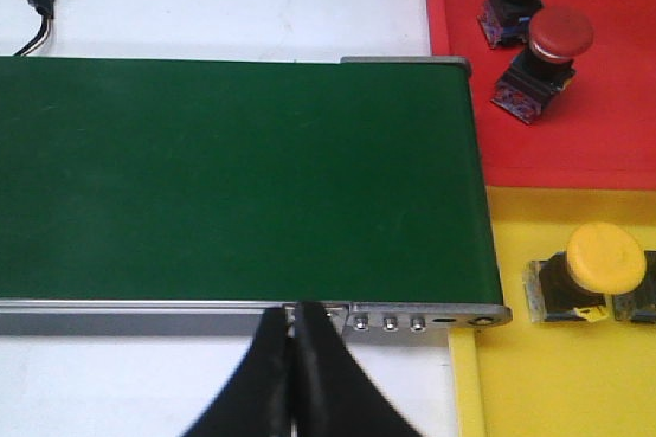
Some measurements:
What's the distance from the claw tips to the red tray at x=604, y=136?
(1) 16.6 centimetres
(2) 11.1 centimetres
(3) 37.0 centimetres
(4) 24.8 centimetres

3

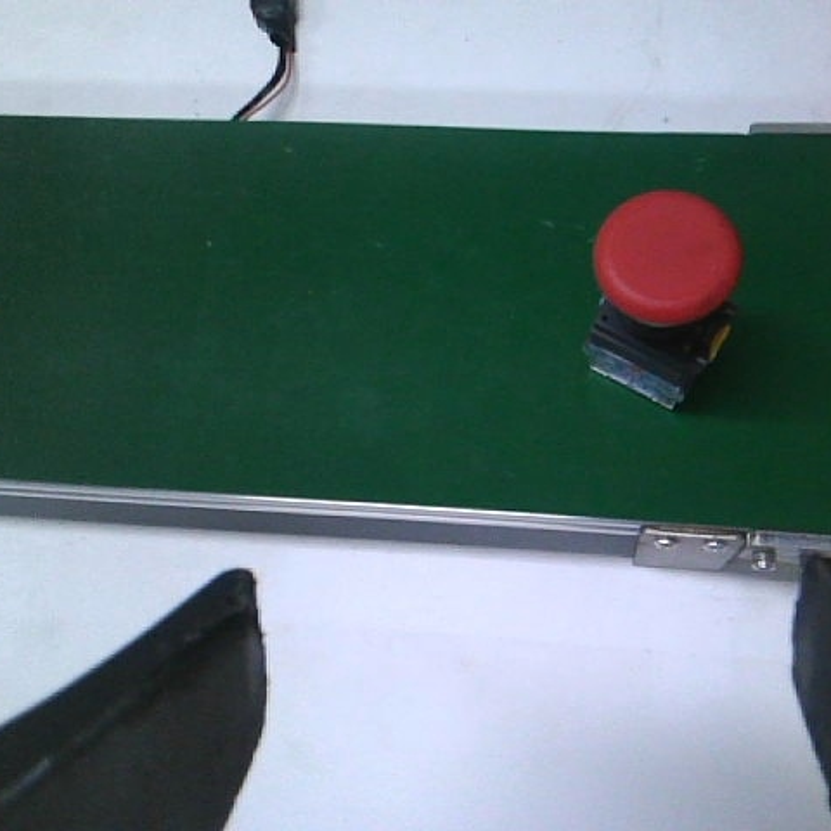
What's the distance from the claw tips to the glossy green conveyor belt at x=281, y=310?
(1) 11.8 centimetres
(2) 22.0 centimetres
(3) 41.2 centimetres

2

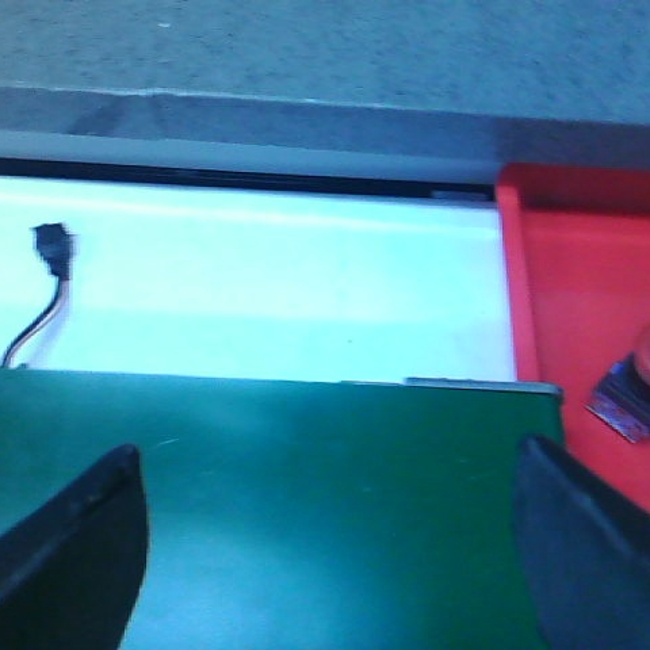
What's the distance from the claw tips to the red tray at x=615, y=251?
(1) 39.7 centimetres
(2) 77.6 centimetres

1

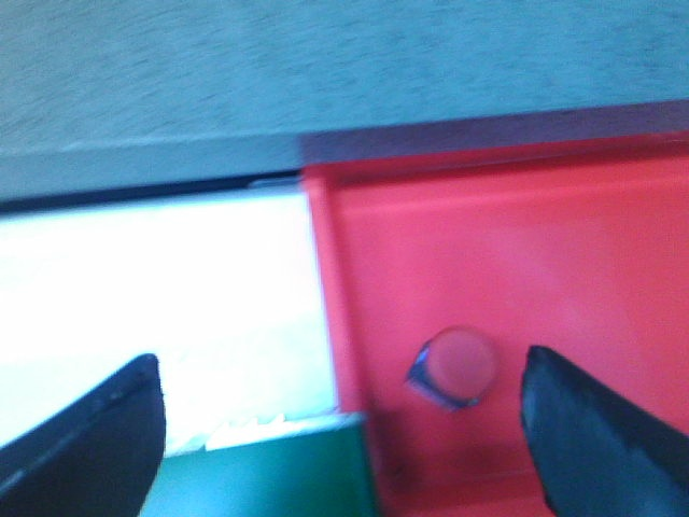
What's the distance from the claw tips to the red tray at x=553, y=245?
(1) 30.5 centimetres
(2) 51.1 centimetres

1

